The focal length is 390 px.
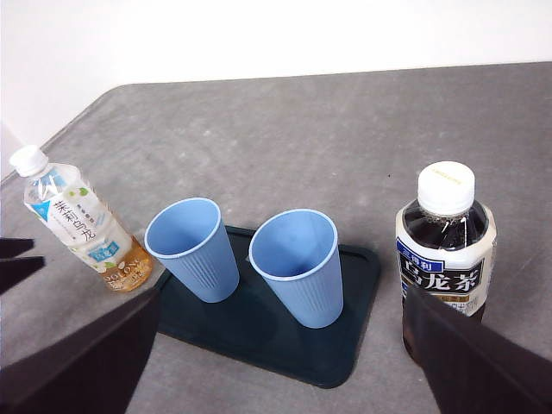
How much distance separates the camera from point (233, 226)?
53.9 cm

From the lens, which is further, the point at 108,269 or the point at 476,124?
the point at 476,124

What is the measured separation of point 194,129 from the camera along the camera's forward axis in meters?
0.747

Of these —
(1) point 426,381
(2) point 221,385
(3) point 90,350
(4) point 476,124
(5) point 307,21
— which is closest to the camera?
(3) point 90,350

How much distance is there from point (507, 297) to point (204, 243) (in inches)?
11.75

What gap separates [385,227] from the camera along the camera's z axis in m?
0.474

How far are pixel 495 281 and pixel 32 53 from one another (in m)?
1.105

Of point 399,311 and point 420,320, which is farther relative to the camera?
point 399,311

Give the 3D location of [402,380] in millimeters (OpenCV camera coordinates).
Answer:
(107, 157, 350)

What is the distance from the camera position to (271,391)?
0.370 m

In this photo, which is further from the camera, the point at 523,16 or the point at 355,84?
the point at 355,84

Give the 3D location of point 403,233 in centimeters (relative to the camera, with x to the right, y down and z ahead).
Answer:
(7.8, 1.8, 25.1)

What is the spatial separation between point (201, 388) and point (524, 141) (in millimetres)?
497

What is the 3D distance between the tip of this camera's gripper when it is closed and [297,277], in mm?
201

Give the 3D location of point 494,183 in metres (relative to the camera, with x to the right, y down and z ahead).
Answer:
(0.260, -0.028, 0.480)

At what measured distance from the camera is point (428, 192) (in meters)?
0.231

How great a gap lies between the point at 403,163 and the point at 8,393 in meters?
0.532

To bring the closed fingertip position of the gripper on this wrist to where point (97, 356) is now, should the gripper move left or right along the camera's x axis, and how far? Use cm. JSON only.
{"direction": "left", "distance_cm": 4.3}

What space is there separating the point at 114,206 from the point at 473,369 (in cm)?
64.0

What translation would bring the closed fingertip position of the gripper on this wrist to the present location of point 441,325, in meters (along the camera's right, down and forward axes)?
(0.038, 0.000, -0.027)

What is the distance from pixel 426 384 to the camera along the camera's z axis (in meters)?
0.343

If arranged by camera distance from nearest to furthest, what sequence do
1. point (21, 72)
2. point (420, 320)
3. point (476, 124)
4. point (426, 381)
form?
point (420, 320), point (426, 381), point (476, 124), point (21, 72)

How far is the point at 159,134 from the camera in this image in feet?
2.522

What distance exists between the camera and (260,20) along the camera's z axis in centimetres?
73.3

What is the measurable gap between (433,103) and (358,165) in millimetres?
178

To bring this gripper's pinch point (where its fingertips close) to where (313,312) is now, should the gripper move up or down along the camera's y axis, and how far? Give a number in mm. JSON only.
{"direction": "down", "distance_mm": 73}

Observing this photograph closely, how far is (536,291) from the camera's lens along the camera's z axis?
375 millimetres
